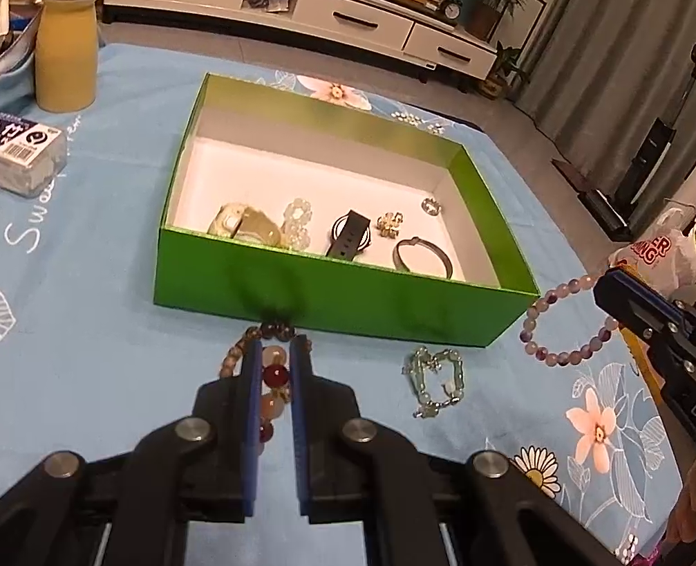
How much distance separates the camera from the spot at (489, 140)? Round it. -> 69 cm
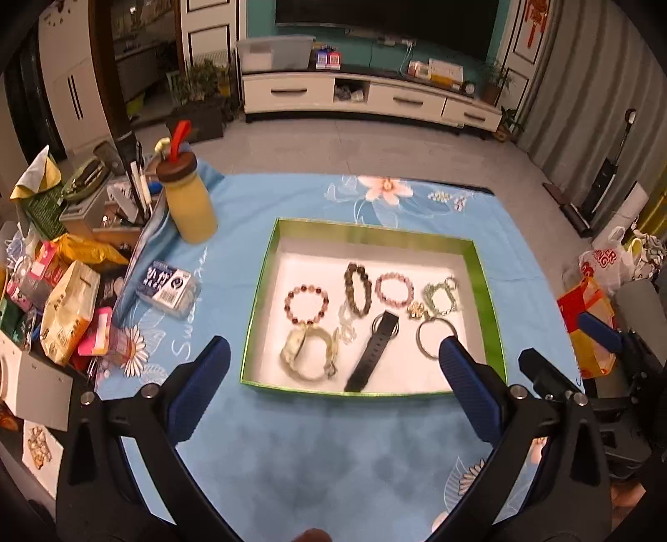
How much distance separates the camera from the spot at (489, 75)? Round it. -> 147 cm
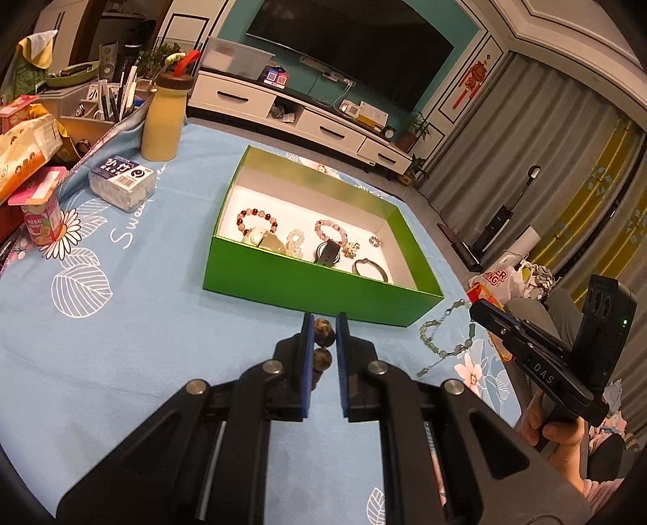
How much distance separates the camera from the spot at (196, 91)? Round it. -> 127 cm
